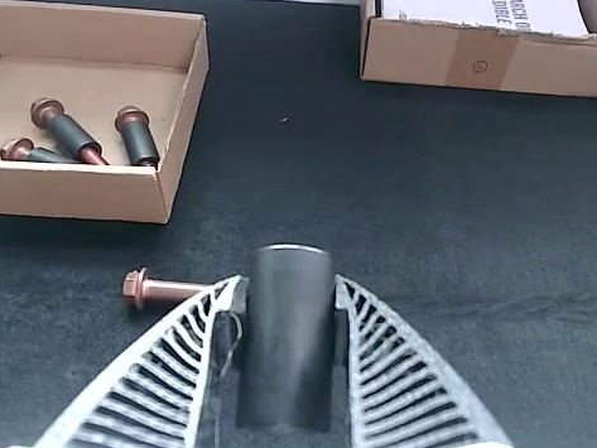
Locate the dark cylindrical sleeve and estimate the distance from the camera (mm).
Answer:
[285,351], 119 mm

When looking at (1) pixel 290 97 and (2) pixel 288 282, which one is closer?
(2) pixel 288 282

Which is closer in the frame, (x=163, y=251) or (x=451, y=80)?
(x=163, y=251)

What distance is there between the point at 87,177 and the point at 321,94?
185mm

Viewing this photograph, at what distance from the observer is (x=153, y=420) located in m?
0.091

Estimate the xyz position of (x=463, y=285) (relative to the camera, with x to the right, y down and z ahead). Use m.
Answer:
(0.090, 0.034, 0.307)

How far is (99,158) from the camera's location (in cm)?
35.1

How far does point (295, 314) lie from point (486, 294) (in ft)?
0.688

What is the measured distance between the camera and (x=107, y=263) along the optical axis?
311 millimetres

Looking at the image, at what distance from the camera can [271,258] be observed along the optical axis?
0.126 m

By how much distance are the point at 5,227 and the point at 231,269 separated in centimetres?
12.9

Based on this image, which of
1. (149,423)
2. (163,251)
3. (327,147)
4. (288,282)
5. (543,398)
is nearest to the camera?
(149,423)

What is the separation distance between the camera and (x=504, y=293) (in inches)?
12.01

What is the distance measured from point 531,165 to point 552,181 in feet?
0.056

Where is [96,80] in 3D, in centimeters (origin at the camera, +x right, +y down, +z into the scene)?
(-14.3, -10.2, 41.0)

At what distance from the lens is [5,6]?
1.312ft

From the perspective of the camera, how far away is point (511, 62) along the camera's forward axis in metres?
0.403

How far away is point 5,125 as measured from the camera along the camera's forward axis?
378 mm
